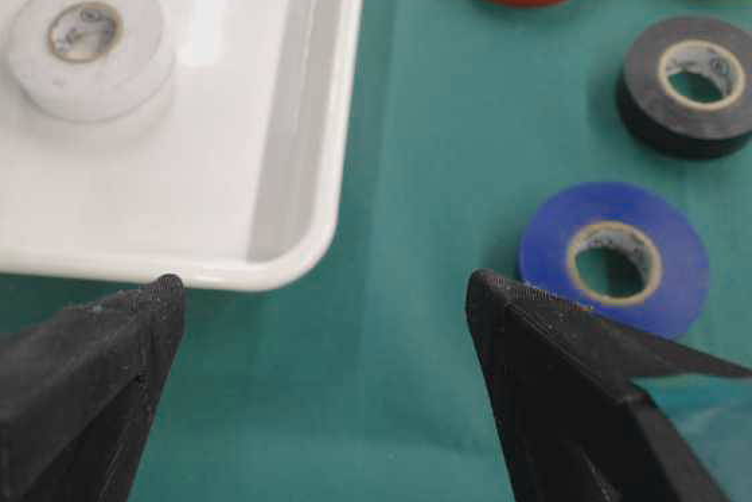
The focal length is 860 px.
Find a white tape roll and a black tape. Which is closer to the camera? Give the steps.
White tape roll: at (89, 46), depth ≈ 40.3 cm
Black tape: at (681, 127), depth ≈ 36.3 cm
Comparison: 36.3 < 40.3
Closer to the camera: black tape
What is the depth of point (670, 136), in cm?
36.8
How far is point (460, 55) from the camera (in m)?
0.408
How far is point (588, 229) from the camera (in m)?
0.347
